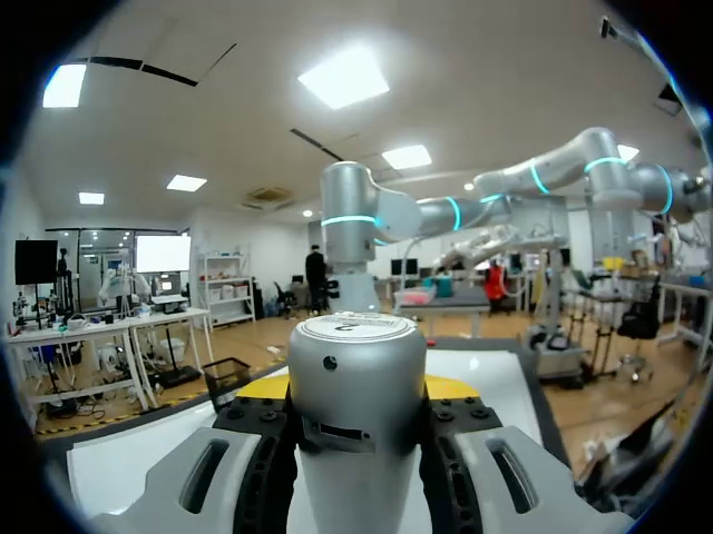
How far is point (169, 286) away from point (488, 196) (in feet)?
8.578

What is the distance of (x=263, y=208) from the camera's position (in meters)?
5.012

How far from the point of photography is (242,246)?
5.000 meters

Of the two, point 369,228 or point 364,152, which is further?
point 364,152

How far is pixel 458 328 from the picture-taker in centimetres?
323.6

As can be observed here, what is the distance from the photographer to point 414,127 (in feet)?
7.666

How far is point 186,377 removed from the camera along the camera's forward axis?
174.3cm

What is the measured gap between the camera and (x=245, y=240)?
5.072 m

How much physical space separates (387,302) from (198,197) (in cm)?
421.9

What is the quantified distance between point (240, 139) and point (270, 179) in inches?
51.63

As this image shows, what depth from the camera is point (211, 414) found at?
1.058 feet

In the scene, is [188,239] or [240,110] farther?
[188,239]

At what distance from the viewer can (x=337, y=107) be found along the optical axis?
1840 mm

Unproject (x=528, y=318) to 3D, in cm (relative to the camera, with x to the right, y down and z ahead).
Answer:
(294.5, 77.1, 337.6)

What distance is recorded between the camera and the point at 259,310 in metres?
5.158

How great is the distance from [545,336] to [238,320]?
18.182 feet

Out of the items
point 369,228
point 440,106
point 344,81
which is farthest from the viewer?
point 440,106

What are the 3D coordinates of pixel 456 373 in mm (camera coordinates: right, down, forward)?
(225, 235, 500)

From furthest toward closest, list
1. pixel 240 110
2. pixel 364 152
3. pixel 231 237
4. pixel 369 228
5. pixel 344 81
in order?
pixel 231 237, pixel 364 152, pixel 240 110, pixel 344 81, pixel 369 228

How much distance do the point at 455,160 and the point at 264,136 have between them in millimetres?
2750

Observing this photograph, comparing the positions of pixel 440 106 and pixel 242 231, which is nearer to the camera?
pixel 440 106

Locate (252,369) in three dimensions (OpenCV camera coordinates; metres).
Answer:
(-1.210, 1.048, 2.262)

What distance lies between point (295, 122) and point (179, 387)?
3.005 m
